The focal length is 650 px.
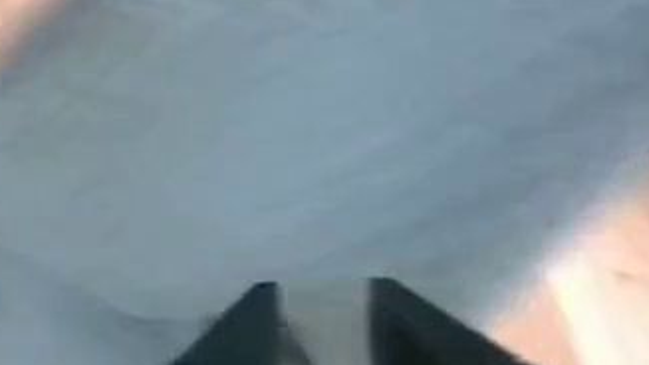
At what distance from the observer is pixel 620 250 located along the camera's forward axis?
0.386 meters

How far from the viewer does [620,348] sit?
12.55 inches

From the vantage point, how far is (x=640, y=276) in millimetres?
373

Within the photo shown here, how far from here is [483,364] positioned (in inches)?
2.96

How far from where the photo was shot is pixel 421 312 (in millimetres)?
92

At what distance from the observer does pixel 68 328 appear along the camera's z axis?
0.197 metres

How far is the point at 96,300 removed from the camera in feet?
0.666

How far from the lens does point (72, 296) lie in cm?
20.3

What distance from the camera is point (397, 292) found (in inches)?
3.96
